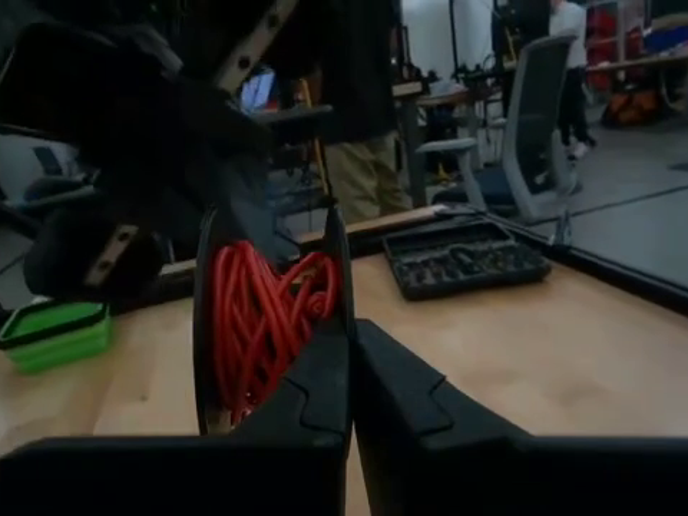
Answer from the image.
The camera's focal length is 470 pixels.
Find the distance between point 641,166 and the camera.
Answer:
I'd say 4031 millimeters.
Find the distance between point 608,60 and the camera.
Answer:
I'd say 5598 millimeters.
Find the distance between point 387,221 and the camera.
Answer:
I'd say 796 millimeters.
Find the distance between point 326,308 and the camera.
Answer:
I'd say 117 millimeters.
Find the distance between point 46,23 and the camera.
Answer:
I'd say 152 millimeters.
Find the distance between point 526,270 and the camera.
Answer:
I'd say 533 millimeters.
